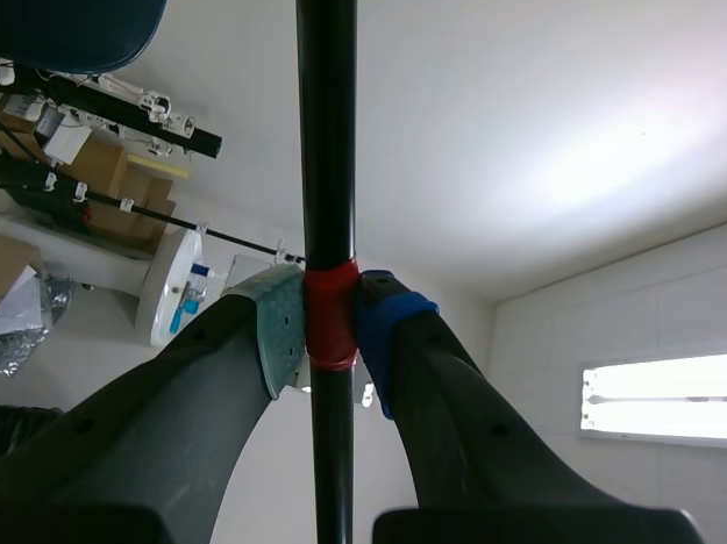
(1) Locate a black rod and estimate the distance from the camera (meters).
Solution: x=326, y=134, 0.1 metres
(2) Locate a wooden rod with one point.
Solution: not in view
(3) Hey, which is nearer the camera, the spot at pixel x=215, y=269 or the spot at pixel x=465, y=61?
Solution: the spot at pixel x=465, y=61
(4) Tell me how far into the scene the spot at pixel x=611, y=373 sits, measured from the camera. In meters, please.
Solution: approximately 1.9 metres
